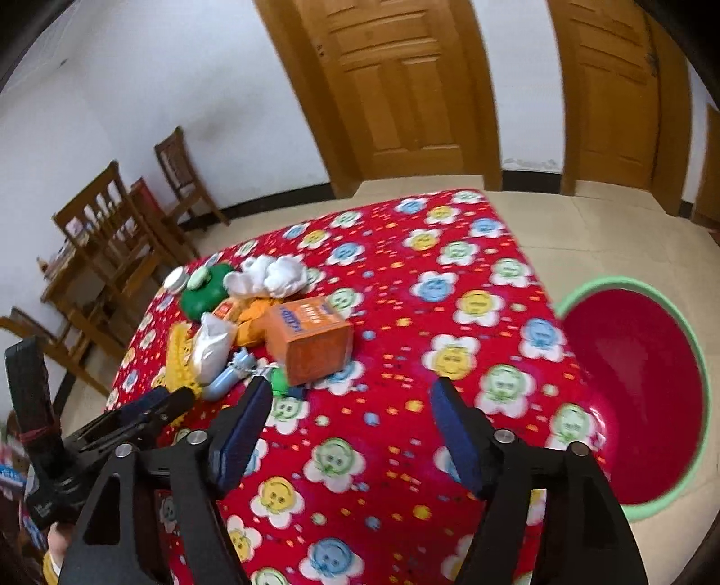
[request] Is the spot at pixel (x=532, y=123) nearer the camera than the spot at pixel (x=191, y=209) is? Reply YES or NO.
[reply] YES.
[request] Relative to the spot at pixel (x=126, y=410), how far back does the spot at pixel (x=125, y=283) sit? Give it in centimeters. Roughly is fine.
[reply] 84
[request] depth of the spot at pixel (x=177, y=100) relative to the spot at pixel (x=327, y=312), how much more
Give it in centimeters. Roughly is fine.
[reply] 100
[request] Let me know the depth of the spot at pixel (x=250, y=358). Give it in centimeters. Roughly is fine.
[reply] 24
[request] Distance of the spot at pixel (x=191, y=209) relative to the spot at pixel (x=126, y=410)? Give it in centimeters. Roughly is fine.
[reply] 235
